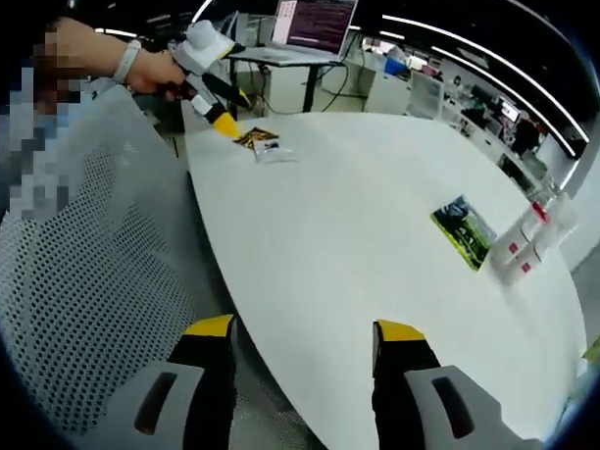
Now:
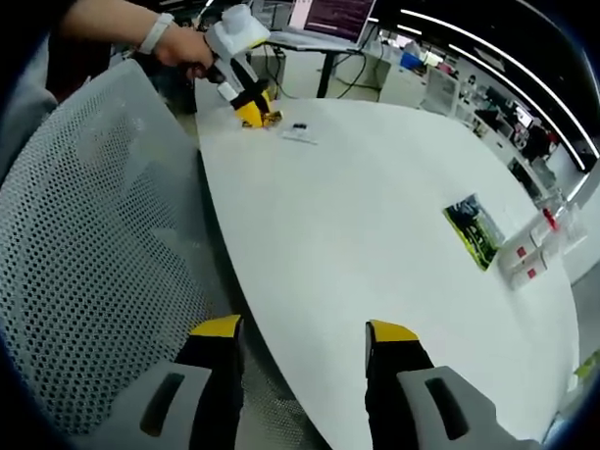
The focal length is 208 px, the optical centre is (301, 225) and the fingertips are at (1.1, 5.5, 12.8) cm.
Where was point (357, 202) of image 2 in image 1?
[343, 213]
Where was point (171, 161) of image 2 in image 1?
[161, 182]
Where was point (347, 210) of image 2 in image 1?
[334, 221]
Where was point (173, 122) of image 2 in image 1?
[161, 143]
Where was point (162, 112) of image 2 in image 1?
[150, 134]
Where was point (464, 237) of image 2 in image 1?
[453, 239]
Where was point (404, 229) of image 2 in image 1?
[391, 237]
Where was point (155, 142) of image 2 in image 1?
[145, 164]
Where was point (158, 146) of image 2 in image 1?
[148, 167]
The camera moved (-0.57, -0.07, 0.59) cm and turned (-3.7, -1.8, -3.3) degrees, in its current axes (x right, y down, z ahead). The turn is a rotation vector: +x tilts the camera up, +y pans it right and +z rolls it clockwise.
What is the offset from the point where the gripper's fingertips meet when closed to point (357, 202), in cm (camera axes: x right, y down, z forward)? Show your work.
In image 1: (343, 213)
Lens distortion: small
Corrected for the turn = (343, 213) rotated by (3.7, 1.8, 3.3) degrees = (351, 202)
Parallax in x = 351 - 357 = -6 px, too small to triangulate
Depth ≈ 23.7 cm
Right of the camera = (x - centre x) · depth / focal length = (357 - 301) · 23.7 / 208 = 6.4 cm
Down from the camera = (y - centre y) · depth / focal length = (202 - 225) · 23.7 / 208 = -2.6 cm
Offset = (right, down, depth) - fingertips = (6.4, -2.6, 23.7) - (1.1, 5.5, 12.8) = (5.3, -8.1, 10.9) cm
If I closed now, would that point be between the fingertips? no
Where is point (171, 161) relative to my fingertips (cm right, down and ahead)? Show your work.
In image 1: (161, 182)
Lens distortion: too large to triangulate
Depth ≈ 17.8 cm
Right of the camera ≈ -13.6 cm
Down from the camera ≈ -6.8 cm
Offset = (right, down, depth) - fingertips = (-13.6, -6.8, 17.8) - (1.1, 5.5, 12.8) = (-14.7, -12.3, 5.0) cm
If I closed now, would that point be between the fingertips? no
